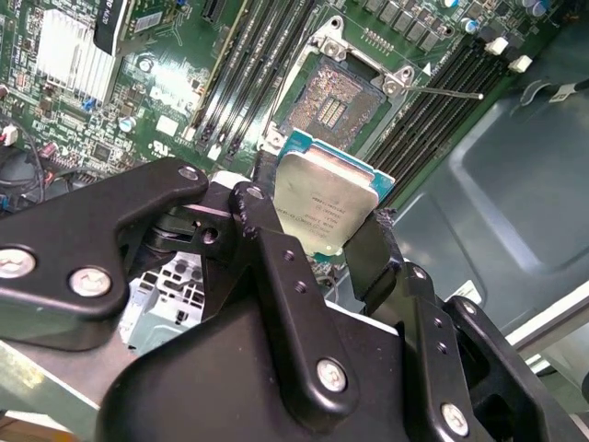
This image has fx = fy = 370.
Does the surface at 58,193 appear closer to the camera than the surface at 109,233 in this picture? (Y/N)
N
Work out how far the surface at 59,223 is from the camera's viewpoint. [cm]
6.8
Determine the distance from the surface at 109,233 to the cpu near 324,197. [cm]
8.5
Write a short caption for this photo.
Robot gripper holding a processor near a motherboard socket
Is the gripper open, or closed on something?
The gripper is closed on a flat, silver-topped chip.
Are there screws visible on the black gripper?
Yes, there are several silver screws on it.
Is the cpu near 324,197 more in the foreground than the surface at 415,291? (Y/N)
N
